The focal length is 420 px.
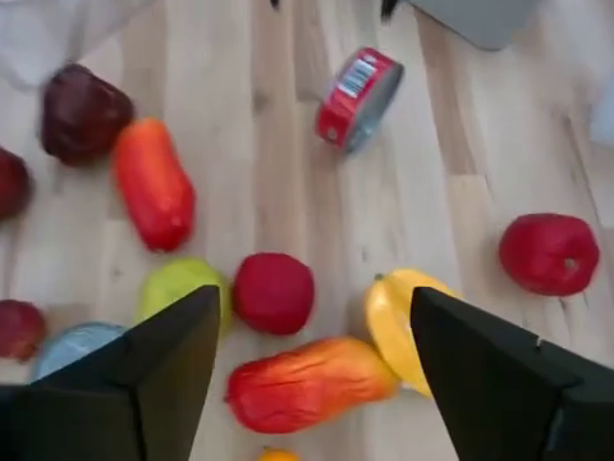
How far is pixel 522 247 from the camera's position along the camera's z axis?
0.329m

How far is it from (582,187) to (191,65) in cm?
39.3

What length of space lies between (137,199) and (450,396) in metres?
0.287

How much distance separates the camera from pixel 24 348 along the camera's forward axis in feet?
0.972

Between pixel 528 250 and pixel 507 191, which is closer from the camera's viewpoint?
pixel 528 250

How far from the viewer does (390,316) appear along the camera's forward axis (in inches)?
11.77

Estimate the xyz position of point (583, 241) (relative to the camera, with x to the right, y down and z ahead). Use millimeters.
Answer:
(200, 8, 314)

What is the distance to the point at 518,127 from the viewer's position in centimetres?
41.5

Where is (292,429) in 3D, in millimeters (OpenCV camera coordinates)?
(-10, 132, 274)

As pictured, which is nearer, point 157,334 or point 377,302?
point 157,334

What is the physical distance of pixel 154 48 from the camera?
1.382 feet

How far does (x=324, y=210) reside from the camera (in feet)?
1.231

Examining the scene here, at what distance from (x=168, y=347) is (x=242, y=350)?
0.903ft

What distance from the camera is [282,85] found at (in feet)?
1.362

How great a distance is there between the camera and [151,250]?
13.02 inches

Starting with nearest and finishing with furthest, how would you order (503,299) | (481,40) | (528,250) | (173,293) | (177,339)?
(177,339)
(173,293)
(528,250)
(503,299)
(481,40)

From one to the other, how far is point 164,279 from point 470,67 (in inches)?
14.35

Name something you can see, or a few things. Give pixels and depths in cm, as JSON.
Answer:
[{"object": "red ball-like fruit", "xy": [273, 293], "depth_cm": 29.1}, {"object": "red-orange pepper", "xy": [308, 379], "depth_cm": 28.0}, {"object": "red can", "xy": [360, 92], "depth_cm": 31.7}, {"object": "yellow star fruit", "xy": [394, 324], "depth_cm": 29.7}]
